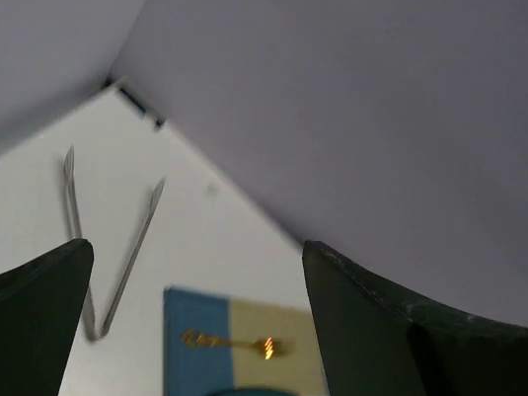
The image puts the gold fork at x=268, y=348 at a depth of 630mm.
